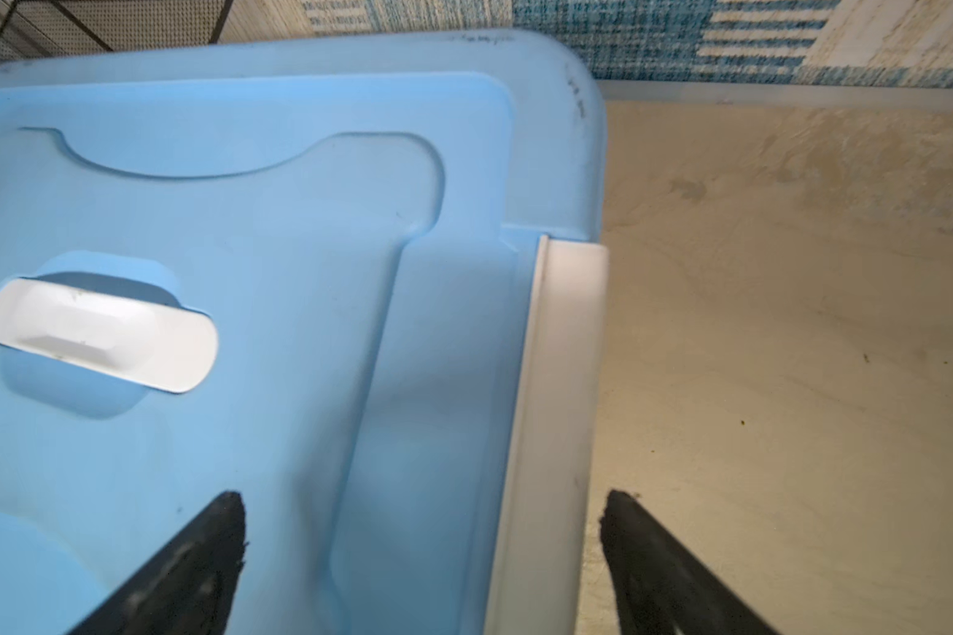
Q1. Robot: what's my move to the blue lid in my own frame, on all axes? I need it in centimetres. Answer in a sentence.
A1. Expressed in the hand's own frame, the displacement to the blue lid is 3.2 cm to the left, 5.0 cm up and 7.9 cm forward.

